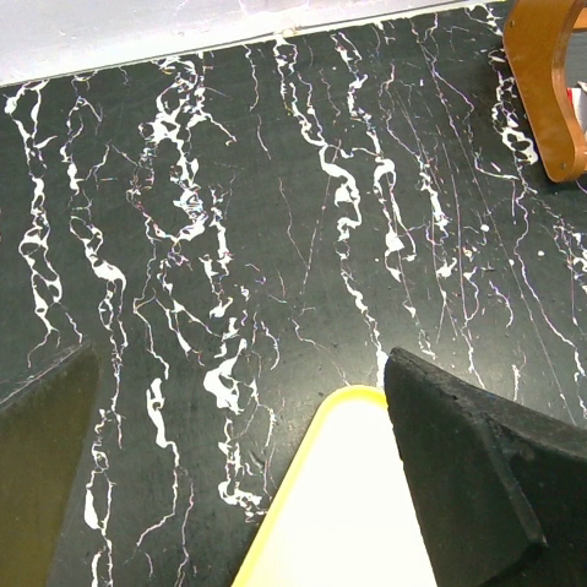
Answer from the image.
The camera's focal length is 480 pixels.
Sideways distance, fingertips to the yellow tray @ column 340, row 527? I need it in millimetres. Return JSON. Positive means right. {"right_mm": 67}
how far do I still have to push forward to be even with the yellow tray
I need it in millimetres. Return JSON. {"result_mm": 10}
